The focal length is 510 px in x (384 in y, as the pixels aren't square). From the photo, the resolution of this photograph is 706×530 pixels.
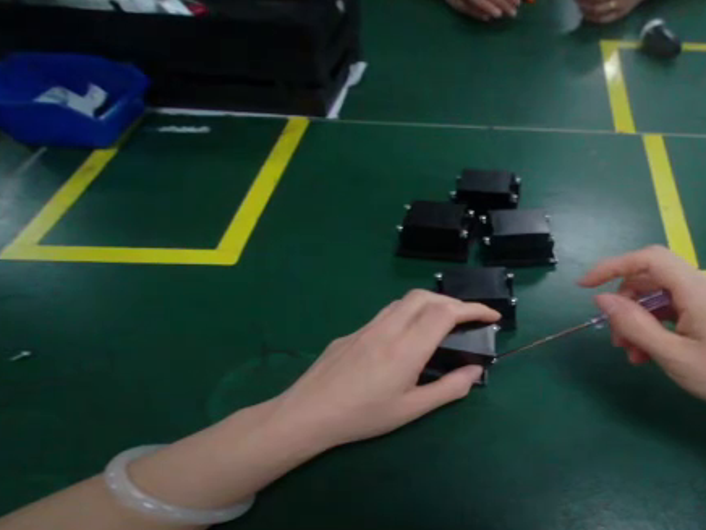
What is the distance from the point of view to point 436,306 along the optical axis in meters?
0.299

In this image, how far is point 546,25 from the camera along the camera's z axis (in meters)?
0.753

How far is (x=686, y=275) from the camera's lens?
211 millimetres

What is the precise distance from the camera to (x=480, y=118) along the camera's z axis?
590 mm

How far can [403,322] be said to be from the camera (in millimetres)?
296

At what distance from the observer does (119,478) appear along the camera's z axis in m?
0.257

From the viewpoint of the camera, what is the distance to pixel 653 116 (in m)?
0.547

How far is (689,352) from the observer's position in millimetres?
202

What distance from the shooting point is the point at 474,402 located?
30.2cm
